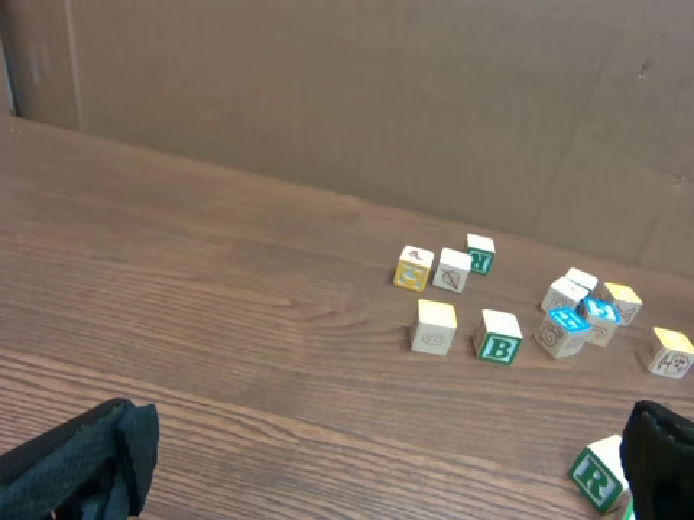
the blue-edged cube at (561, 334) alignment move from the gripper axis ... right by 6.5 inches, then down by 6.4 inches
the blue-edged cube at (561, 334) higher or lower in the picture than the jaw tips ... higher
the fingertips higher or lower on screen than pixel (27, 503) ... higher
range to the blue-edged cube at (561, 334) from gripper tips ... 13.9 inches
